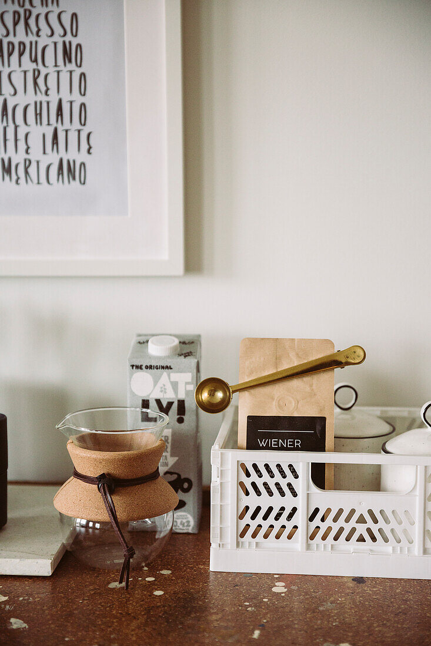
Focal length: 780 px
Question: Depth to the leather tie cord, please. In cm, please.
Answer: 76.3

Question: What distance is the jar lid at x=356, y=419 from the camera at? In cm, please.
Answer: 87.7

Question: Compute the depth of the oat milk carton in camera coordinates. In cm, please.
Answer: 87.1

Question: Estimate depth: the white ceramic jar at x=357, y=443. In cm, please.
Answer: 84.8

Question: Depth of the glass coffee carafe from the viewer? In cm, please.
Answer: 82.6

